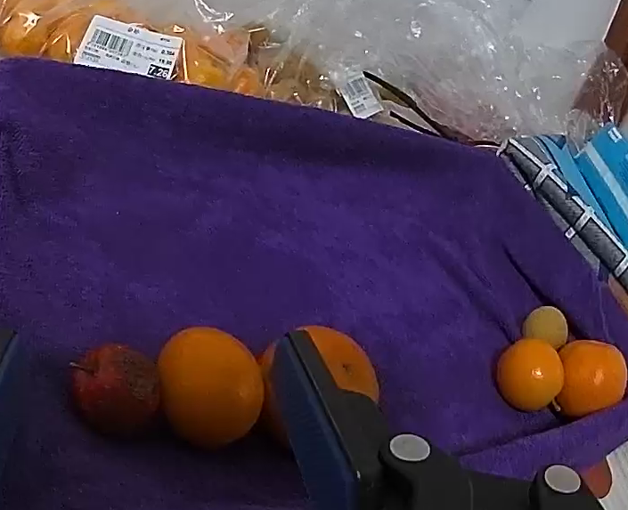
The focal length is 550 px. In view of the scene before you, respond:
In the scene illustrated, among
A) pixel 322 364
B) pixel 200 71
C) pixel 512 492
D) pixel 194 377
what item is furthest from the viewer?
pixel 200 71

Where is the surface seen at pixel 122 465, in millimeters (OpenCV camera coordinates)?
(-45, 55, 126)

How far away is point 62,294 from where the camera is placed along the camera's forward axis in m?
0.152

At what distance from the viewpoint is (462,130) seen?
41.1 cm

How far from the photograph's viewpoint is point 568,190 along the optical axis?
1.178 feet

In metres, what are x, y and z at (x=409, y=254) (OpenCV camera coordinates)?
(0.052, 0.000, 0.293)

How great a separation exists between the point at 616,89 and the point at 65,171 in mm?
710

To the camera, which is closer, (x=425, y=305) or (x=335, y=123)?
(x=425, y=305)

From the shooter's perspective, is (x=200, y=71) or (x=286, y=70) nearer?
(x=200, y=71)

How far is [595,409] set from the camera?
0.757 feet

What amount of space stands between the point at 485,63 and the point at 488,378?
350mm

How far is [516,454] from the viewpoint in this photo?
0.563 ft

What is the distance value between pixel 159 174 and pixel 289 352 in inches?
6.15

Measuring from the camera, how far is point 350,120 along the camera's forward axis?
315 millimetres

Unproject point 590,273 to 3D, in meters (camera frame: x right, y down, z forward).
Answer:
(0.178, 0.015, 0.316)

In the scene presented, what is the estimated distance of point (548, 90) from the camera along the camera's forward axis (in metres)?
0.589

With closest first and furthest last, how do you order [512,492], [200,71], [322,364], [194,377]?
[512,492]
[322,364]
[194,377]
[200,71]

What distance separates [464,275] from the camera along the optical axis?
296 millimetres

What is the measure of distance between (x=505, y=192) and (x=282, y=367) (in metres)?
0.296

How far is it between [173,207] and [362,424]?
163 millimetres

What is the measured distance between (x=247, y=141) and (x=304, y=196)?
0.042m

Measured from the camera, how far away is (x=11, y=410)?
0.090m
